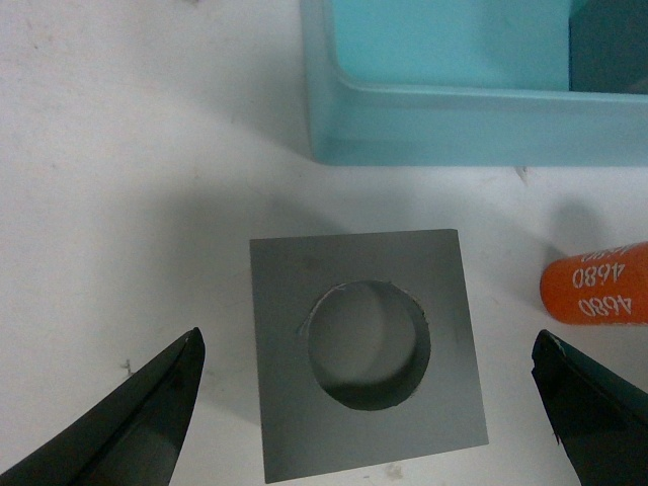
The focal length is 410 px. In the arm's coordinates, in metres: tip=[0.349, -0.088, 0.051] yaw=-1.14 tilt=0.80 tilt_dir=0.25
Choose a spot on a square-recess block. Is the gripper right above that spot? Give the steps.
Square-recess block: pixel (370, 377)
Spot straight below the gripper: (313, 342)
Offset right in the picture ≈ 0.025 m
Offset up in the picture ≈ -0.014 m
Picture right, in the arm's axes = (cos(yaw), sin(yaw)) = (cos(-1.14), sin(-1.14)) = (0.418, -0.909)
Picture up, in the arm's axes = (-sin(yaw), cos(yaw)) = (0.909, 0.418)
Move = offset right × picture right + offset up × picture up = 0.025 × (0.418, -0.909) + (-0.014) × (0.909, 0.418) = (-0.002, -0.029) m
Target = tip + move = (0.349, -0.088) + (-0.002, -0.029) = (0.347, -0.117) m
Length of the move = √((-0.002)² + (-0.029)²) = 0.029 m
Lined up (within 0.02 m)? 0.029 ≥ 0.02, so no
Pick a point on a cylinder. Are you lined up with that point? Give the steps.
Cylinder: pixel (597, 288)
Spot straight below the gripper: (313, 342)
Offset right in the picture ≈ 0.163 m
Offset up in the picture ≈ 0.033 m
Picture right, in the arm's axes = (cos(yaw), sin(yaw)) = (cos(-1.14), sin(-1.14)) = (0.418, -0.909)
Picture up, in the arm's axes = (-sin(yaw), cos(yaw)) = (0.909, 0.418)
Move = offset right × picture right + offset up × picture up = 0.163 × (0.418, -0.909) + 0.033 × (0.909, 0.418) = (0.098, -0.134) m
Target = tip + move = (0.349, -0.088) + (0.098, -0.134) = (0.447, -0.222) m
Length of the move = √(0.098² + (-0.134)²) = 0.166 m
Lined up (within 0.02 m)? 0.166 ≥ 0.02, so no
